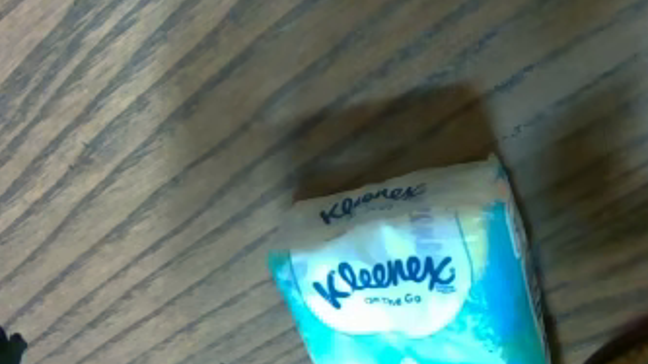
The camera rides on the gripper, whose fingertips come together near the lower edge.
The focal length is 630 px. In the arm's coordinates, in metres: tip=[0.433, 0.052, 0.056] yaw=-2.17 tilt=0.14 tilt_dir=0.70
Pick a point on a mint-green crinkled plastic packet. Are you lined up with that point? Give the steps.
Mint-green crinkled plastic packet: pixel (399, 259)
Spot straight below the gripper: (372, 232)
Gap right in the image: about 0.006 m
Gap up in the image: about -0.005 m
Image right, in the arm's axes = (cos(yaw), sin(yaw)) = (cos(-2.17), sin(-2.17)) = (-0.564, -0.826)
Image up, in the arm's axes = (-sin(yaw), cos(yaw)) = (0.826, -0.564)
Move = gap right * image right + gap up * image up = 0.006 * (-0.564, -0.826) + (-0.005) * (0.826, -0.564) = (-0.008, -0.002) m
Target = tip + move = (0.433, 0.052) + (-0.008, -0.002) = (0.425, 0.050) m
Length of the move = sqrt((-0.008)^2 + (-0.002)^2) = 0.008 m
Lined up (within 0.02 m)? 0.008 < 0.02, so yes
